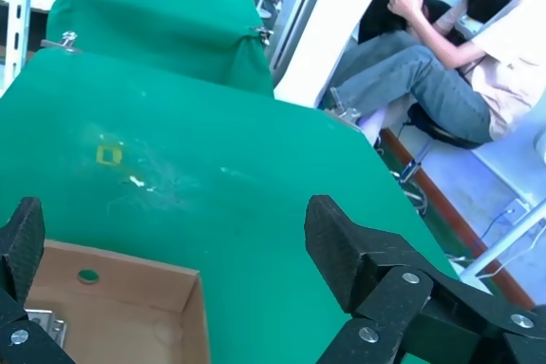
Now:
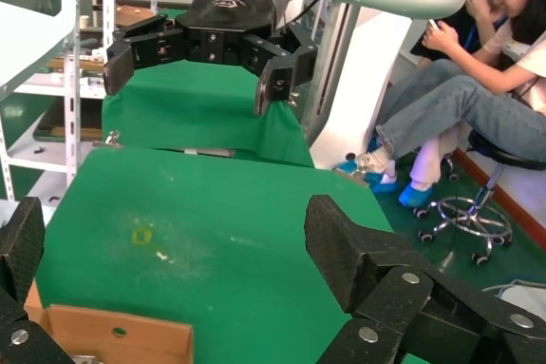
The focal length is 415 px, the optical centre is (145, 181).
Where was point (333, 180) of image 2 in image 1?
[323, 119]
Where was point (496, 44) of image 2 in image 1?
[449, 20]
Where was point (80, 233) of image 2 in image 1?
[25, 142]
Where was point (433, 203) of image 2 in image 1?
hidden
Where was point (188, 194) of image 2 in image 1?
[165, 113]
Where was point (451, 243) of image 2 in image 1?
hidden
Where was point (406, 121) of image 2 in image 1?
[361, 85]
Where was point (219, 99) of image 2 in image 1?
[188, 26]
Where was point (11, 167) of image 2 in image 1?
out of view
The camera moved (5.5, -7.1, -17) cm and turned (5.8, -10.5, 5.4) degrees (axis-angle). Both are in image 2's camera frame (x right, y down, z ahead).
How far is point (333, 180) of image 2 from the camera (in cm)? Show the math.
Same point in image 1: (323, 119)
Lens distortion: small
Corrected for the turn = (323, 119) rotated by (-5.8, 10.5, -5.4) degrees = (413, 136)
Disparity in x = 413 - 333 = 80 px
Pixels from centre = 413 - 145 = 268 px
Depth = (focal length · move right - pixels from centre · move ahead) / disparity = (415 · 5.5 - 268 · (-17)) / 80 = (2282.5 - (-4556)) / 80 = 6838.5 / 80 = 85.5 cm
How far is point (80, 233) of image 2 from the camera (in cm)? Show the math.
Same point in image 1: (25, 142)
Lens distortion: small
Corrected for the turn = (25, 142) rotated by (-5.8, 10.5, -5.4) degrees = (103, 192)
Disparity in y = 192 - 233 = -41 px
Pixels from centre = 192 - 181 = 11 px
Depth = (focal length · move down - pixels from centre · move ahead) / disparity = (415 · (-7.1) - 11 · (-17)) / (-41) = (-2946.5 - (-187)) / (-41) = -2759.5 / (-41) = 67.3 cm
